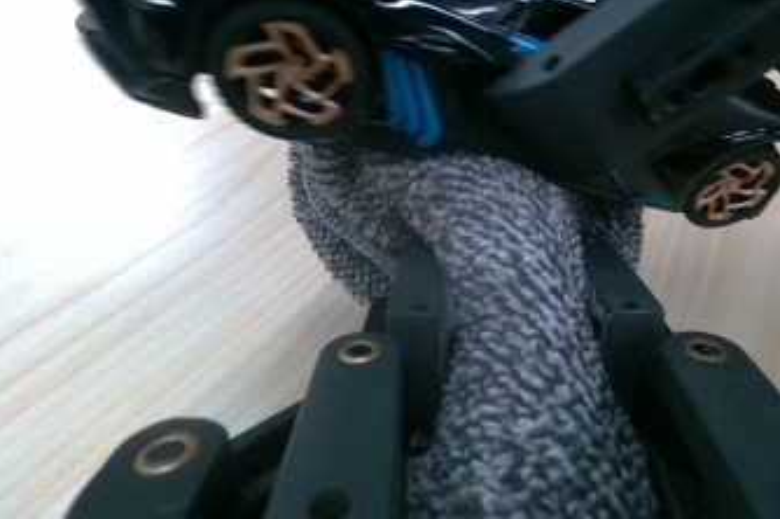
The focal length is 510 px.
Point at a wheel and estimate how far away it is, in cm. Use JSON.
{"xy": [288, 61], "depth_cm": 7.3}
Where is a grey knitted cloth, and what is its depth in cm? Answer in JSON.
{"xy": [533, 454], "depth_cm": 5.5}
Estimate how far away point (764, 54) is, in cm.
7.2
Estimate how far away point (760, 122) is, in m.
0.09
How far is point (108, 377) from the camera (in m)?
0.15
